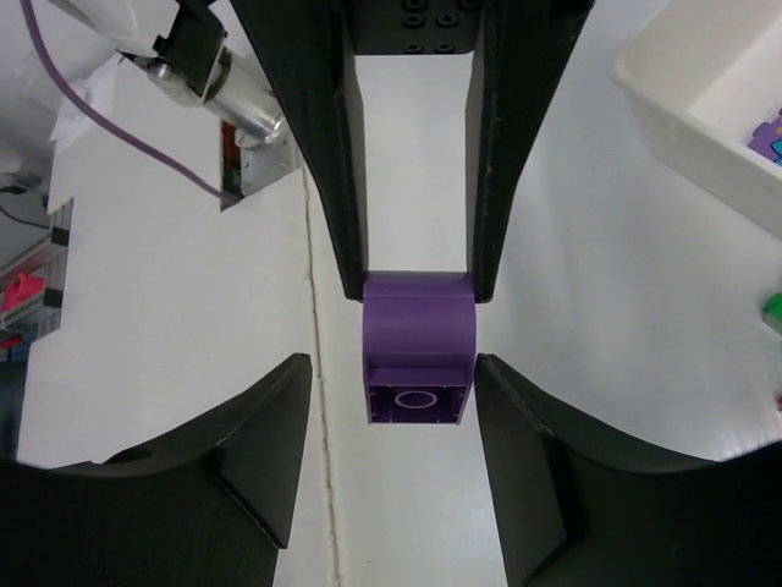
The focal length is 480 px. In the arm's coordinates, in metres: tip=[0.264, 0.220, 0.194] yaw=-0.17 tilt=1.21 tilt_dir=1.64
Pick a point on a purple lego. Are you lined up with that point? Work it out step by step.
Purple lego: pixel (419, 314)
Going straight down, the gripper lands at: (390, 369)
Gap right in the picture ≈ 0.016 m
Gap up in the picture ≈ 0.012 m
Picture right, in the arm's axes = (cos(yaw), sin(yaw)) = (cos(-0.17), sin(-0.17)) = (0.986, -0.169)
Picture up, in the arm's axes = (-sin(yaw), cos(yaw)) = (0.169, 0.986)
Move = gap right * picture right + gap up * picture up = 0.016 * (0.986, -0.169) + 0.012 * (0.169, 0.986) = (0.018, 0.009) m
Goal = tip + move = (0.264, 0.220) + (0.018, 0.009) = (0.282, 0.229) m
Distance to move = sqrt(0.018^2 + 0.009^2) = 0.02012 m
Lined up (within 0.02 m)? 0.02012 >= 0.02, so no
